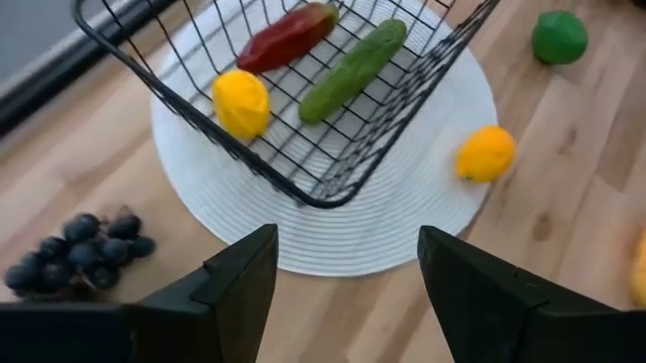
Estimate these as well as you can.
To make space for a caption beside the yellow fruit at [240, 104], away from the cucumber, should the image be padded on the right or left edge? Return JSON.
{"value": "left"}

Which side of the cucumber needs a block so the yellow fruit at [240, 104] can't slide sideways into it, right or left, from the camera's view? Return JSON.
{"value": "left"}

